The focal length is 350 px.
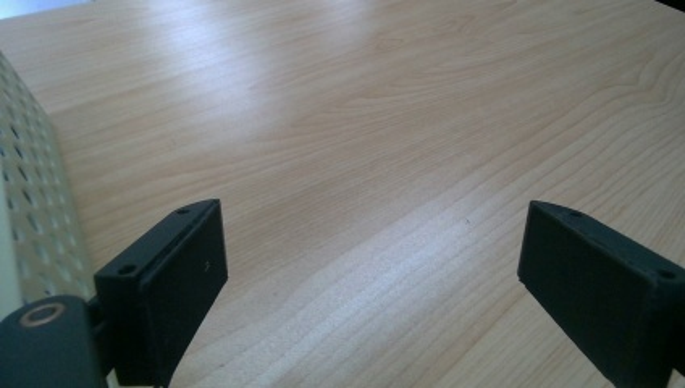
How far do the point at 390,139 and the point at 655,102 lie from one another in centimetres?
23.7

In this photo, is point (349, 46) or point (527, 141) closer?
point (527, 141)

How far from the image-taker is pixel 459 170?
0.774 feet

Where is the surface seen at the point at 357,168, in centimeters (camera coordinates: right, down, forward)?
(1.0, -1.7, 23.3)

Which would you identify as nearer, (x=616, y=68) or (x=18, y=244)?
(x=18, y=244)

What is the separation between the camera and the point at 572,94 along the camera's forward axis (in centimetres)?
29.3

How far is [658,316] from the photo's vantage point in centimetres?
6.0

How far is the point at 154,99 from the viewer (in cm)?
26.6

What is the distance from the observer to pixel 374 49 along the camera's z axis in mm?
321

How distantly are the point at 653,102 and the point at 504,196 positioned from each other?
7.49 inches

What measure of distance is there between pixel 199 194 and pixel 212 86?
108 mm

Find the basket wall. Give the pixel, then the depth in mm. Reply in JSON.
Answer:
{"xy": [31, 210], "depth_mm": 138}

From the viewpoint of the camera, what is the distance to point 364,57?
31.2 cm

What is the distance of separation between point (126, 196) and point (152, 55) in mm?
153

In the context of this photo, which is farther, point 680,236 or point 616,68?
point 616,68

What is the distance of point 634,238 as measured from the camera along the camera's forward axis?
209 millimetres

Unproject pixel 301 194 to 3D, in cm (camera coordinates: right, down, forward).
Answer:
(-2.6, 0.0, 21.8)

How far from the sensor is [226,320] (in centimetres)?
17.1
